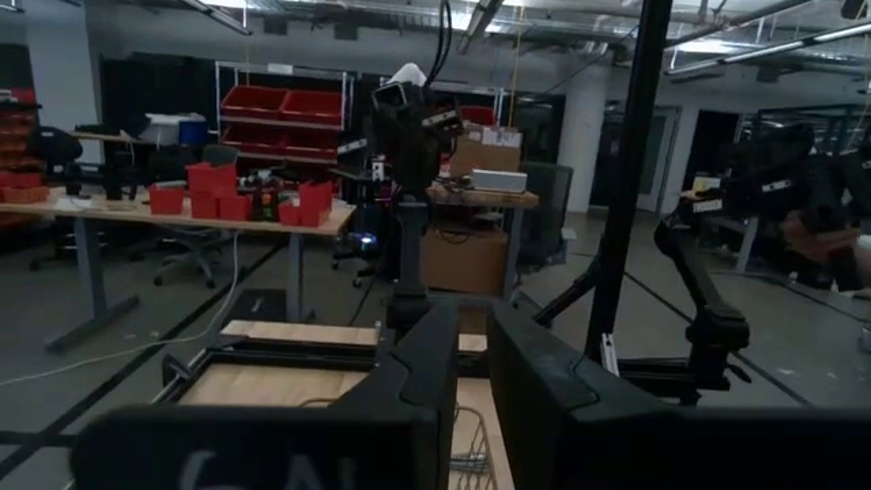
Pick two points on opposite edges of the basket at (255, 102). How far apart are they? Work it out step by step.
Physical span ≈ 53.1 cm
Opposite edges: (224, 99), (282, 105)
Span in the image = √((282 - 224)² + (105 - 99)²) = 58 px
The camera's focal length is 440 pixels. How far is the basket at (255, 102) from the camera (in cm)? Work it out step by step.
Distance from the camera = focal length · physical span / span in the image = 440 · 53.1 / 58 = 402.8 cm
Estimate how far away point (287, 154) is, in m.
4.069
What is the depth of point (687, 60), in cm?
522.6
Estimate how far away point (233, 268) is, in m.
3.598
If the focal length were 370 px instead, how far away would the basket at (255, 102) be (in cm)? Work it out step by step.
Distance from the camera = focal length · physical span / span in the image = 370 · 53.1 / 58 = 338.7 cm
